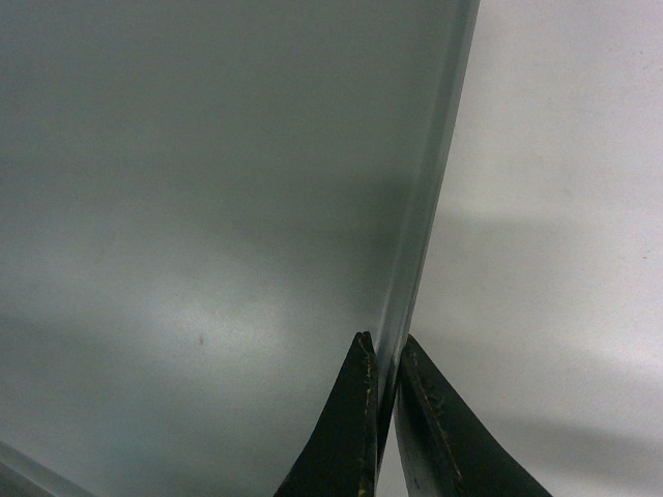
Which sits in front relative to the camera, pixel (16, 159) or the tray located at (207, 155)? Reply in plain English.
Comparing how far pixel (16, 159) and the tray located at (207, 155) are from the camera, the nearer is the tray located at (207, 155).
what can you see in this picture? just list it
dark gripper jaws, a grey panel or tray with a raised rim, a pale surface
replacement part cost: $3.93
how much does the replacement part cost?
$3.93
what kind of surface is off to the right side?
a plain, smooth, pale one
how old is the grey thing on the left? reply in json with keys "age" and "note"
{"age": null, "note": "can't tell its age from a photo"}
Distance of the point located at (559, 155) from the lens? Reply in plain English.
From the lens, the point located at (559, 155) is about 6.5 in away.
